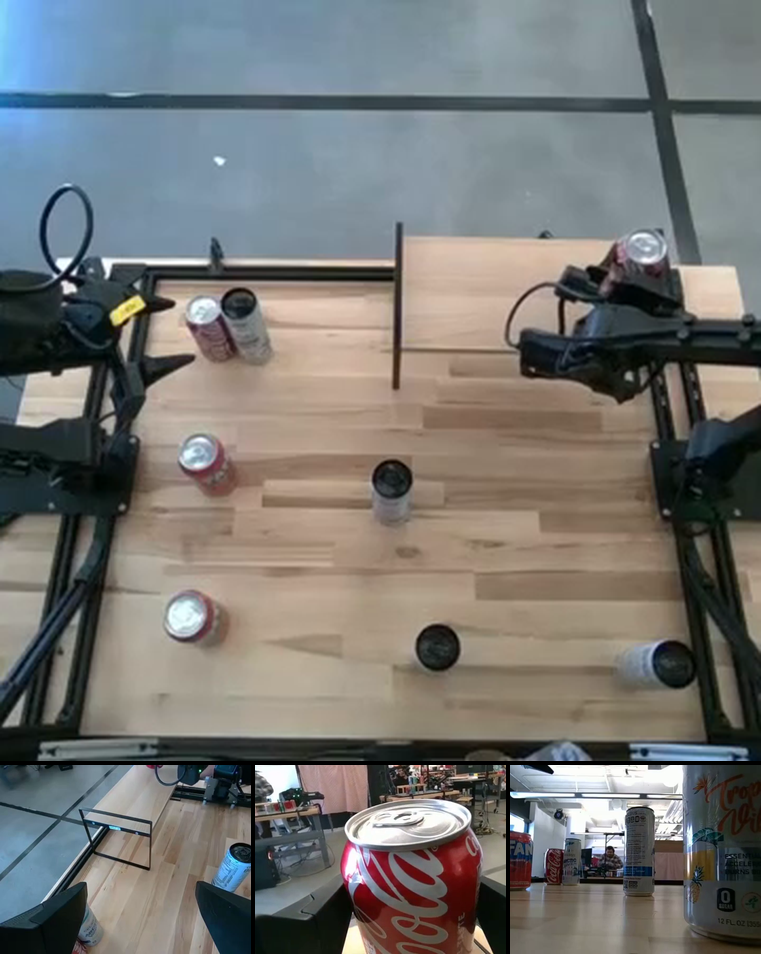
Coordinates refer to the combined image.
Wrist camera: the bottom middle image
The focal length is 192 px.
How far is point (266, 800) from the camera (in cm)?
273.5
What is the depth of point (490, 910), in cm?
8.4
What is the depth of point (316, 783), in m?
3.908
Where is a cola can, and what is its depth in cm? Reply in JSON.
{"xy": [412, 888], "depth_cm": 6.7}
